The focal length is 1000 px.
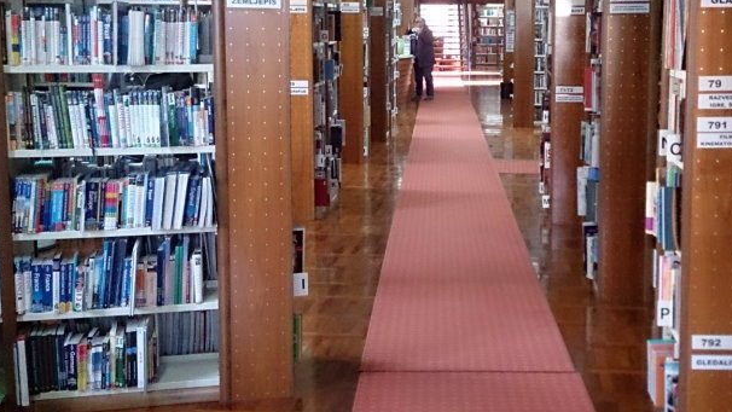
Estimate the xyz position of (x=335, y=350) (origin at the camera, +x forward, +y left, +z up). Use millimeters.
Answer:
(5414, 163, -776)

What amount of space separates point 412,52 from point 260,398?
18.3 metres

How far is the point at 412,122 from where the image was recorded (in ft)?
56.4

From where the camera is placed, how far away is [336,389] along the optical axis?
15.9 feet

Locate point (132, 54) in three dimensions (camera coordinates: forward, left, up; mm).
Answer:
(4509, 1038, 673)

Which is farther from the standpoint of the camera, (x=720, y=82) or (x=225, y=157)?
(x=225, y=157)

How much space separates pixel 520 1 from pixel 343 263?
31.2 feet

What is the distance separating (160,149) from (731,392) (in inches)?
105

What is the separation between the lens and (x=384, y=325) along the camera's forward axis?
19.1 ft

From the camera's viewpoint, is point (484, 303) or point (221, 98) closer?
point (221, 98)

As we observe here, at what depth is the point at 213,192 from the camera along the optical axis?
461cm

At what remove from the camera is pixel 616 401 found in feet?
15.2

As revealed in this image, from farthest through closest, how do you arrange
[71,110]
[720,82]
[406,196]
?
[406,196] > [71,110] > [720,82]

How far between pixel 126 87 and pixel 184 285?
96 centimetres

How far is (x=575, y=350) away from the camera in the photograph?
5.35m

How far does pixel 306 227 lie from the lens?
8721 millimetres

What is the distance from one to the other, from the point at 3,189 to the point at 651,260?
3818 millimetres

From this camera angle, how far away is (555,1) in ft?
26.5

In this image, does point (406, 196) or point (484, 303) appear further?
point (406, 196)

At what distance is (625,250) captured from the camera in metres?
6.24

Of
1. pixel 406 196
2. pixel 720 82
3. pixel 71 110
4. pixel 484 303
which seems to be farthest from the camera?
pixel 406 196

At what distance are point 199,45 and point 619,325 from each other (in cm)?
292

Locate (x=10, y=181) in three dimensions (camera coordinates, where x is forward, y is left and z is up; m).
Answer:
(4.48, 1.55, 0.11)
